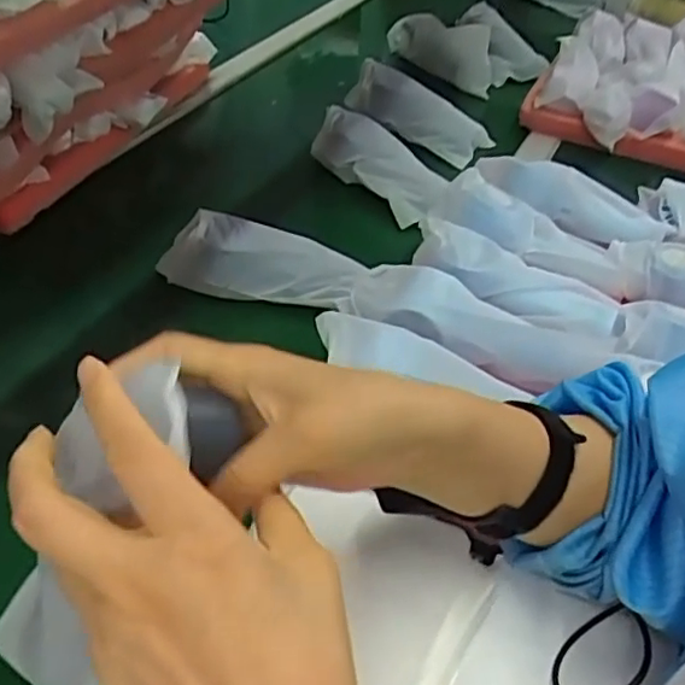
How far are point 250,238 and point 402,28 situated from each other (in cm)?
63.0

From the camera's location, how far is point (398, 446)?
319mm

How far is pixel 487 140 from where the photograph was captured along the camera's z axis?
2.981ft

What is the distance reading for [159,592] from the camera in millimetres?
228

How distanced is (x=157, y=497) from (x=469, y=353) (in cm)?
33.7

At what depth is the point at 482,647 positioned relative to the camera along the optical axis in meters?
0.402

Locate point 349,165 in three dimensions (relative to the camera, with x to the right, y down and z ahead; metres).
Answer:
(0.007, -0.197, 0.792)

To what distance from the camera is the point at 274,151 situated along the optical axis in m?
0.969

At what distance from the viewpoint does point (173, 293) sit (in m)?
0.646

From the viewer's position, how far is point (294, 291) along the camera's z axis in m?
0.634

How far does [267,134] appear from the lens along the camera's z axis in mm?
971

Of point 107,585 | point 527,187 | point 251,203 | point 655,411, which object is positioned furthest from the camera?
point 251,203

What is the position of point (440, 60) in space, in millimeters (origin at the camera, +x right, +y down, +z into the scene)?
(148, -425, 1074)

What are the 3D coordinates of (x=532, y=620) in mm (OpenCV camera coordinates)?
(112, 164, 420)

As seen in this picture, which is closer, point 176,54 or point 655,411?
point 655,411

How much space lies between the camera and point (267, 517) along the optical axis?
0.932 ft

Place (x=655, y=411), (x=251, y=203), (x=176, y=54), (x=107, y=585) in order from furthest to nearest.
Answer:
1. (x=176, y=54)
2. (x=251, y=203)
3. (x=655, y=411)
4. (x=107, y=585)

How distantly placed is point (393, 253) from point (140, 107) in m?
0.348

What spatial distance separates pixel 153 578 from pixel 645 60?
3.268 feet

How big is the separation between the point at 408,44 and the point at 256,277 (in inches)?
25.67

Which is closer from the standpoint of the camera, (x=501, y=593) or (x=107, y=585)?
(x=107, y=585)

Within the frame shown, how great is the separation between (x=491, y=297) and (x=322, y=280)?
5.95 inches

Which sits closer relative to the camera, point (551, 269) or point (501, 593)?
point (501, 593)
